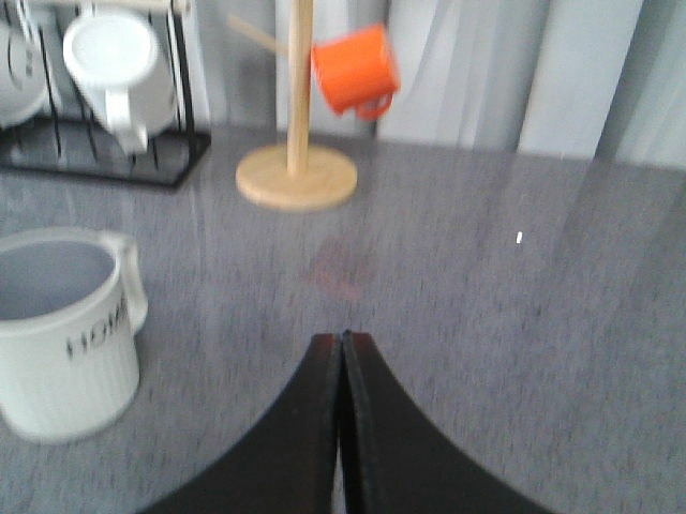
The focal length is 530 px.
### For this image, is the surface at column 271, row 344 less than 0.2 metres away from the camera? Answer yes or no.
no

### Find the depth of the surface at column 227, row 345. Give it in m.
0.380 metres

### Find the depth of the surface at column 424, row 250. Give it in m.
0.497 metres

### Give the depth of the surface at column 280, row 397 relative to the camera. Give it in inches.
3.4 inches

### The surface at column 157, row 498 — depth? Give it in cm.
28.6 centimetres

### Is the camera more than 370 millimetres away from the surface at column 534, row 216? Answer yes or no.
yes

